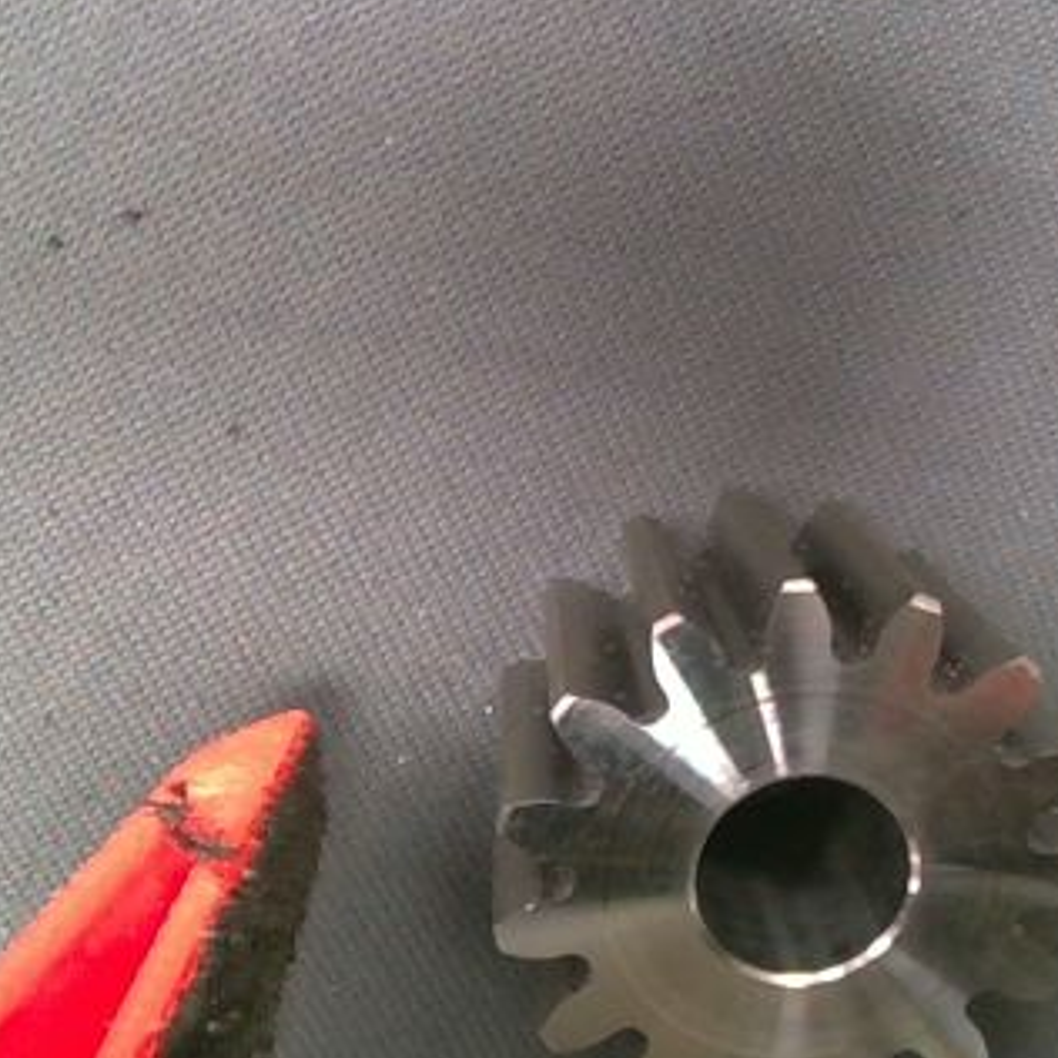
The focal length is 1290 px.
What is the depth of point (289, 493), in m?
0.107
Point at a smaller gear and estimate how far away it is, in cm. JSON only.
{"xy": [801, 919], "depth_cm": 9.4}
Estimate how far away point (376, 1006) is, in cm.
11.7
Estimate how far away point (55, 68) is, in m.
0.098
